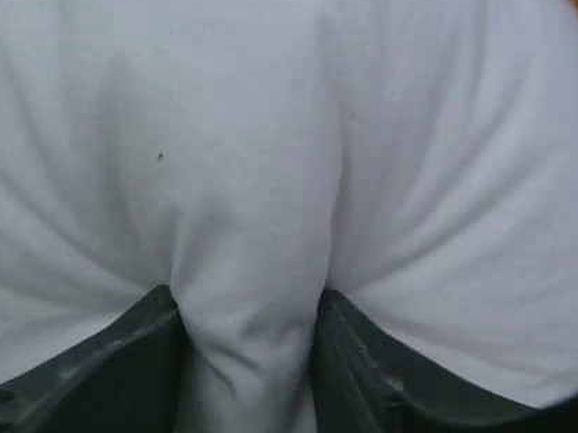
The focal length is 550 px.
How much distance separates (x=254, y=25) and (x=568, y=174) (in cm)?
9.9

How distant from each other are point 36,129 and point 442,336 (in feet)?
0.377

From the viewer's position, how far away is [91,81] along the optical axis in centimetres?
11.9

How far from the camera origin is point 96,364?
0.085 metres

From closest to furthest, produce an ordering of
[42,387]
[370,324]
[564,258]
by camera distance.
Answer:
[42,387] < [370,324] < [564,258]

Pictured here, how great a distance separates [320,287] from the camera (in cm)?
12.4

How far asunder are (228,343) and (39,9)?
8.7 centimetres

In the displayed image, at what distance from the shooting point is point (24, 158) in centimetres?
12.7

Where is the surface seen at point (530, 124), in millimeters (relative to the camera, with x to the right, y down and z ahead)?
(65, -25, 151)

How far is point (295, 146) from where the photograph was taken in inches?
4.57

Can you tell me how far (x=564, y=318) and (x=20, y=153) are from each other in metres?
0.153

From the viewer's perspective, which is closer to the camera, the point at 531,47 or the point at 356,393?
the point at 356,393

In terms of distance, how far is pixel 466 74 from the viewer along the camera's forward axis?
0.467 feet

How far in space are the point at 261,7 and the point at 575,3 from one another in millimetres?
113

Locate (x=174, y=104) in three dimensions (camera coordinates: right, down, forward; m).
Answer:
(-0.024, -0.024, 0.114)

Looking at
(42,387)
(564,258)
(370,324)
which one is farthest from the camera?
(564,258)

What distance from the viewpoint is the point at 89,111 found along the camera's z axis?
0.120 metres

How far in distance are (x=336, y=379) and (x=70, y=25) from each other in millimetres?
95

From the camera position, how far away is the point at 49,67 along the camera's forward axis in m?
0.122

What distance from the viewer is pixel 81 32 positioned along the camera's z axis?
0.120 metres

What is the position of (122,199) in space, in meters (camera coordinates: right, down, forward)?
(-0.039, -0.004, 0.125)

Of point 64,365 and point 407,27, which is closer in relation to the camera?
point 64,365
